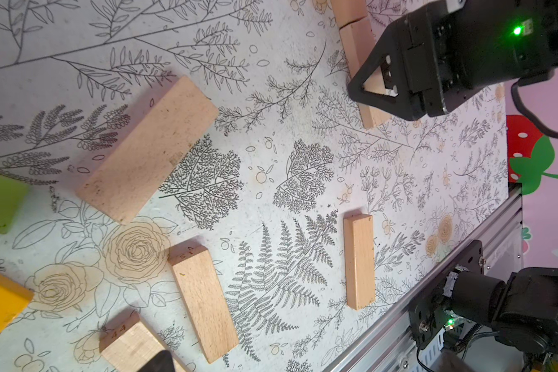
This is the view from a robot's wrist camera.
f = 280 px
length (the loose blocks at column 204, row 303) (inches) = 3.2
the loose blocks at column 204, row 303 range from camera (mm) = 192
